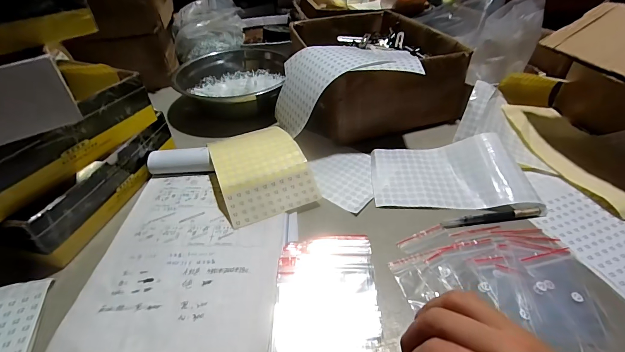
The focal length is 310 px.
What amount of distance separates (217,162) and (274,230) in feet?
0.43

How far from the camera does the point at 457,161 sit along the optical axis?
47.0cm

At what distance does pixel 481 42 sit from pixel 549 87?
148 mm

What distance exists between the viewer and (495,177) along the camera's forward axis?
1.451 ft

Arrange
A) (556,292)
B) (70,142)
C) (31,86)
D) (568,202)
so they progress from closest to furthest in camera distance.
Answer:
(31,86), (556,292), (70,142), (568,202)

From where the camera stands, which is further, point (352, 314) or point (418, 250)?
point (418, 250)

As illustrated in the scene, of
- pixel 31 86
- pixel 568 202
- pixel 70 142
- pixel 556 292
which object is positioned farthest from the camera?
pixel 568 202

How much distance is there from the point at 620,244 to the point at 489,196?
0.472 ft

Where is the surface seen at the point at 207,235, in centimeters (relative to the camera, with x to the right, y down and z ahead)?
(-13.1, 7.4, 39.2)

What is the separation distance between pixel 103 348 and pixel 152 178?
0.24 meters

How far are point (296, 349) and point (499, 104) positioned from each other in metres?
0.49

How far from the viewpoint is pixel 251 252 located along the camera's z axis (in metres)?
0.37

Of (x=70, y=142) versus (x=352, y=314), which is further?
(x=70, y=142)

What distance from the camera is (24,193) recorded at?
1.110 feet

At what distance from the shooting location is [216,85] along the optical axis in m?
0.68

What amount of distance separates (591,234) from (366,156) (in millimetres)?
302

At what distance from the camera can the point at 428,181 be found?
454mm

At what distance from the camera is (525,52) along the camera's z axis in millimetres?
541

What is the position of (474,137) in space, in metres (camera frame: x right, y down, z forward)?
(0.246, -0.058, 0.478)

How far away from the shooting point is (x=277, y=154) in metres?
0.46

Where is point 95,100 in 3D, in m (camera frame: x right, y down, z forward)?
(-0.266, -0.093, 0.386)

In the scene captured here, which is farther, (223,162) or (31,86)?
(223,162)

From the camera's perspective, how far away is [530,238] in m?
0.38
